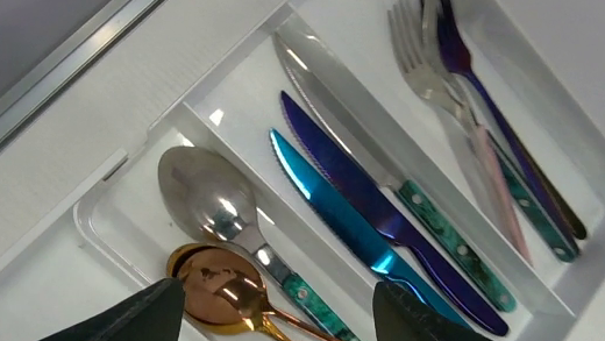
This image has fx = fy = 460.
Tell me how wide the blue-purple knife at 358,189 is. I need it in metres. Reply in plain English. The estimated width of the blue-purple knife at 358,189 is 0.018 metres.
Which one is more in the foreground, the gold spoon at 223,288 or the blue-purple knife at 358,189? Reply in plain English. Of the blue-purple knife at 358,189 and the gold spoon at 223,288, the one nearer the lens is the gold spoon.
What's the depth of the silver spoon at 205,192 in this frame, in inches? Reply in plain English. The estimated depth of the silver spoon at 205,192 from the camera is 9.8 inches.
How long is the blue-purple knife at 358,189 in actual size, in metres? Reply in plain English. The longest visible dimension of the blue-purple knife at 358,189 is 0.197 metres.
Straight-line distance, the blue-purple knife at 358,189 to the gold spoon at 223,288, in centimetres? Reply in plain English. The blue-purple knife at 358,189 and the gold spoon at 223,288 are 10.2 centimetres apart.
